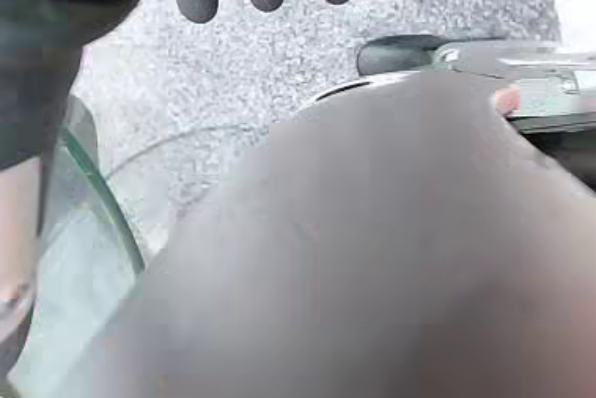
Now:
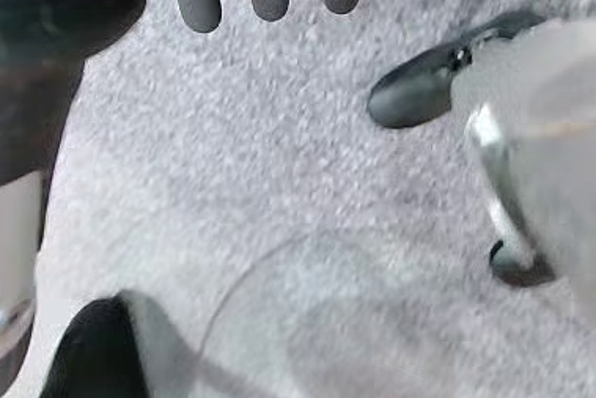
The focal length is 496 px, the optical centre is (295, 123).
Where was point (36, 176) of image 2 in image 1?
on the gripper
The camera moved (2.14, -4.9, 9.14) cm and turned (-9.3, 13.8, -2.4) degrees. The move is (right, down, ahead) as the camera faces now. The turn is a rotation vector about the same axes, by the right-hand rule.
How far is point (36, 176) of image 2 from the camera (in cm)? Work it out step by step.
Match in image 1: it moves with the camera, so can't triangulate
Depth by eye: about 7.6 cm
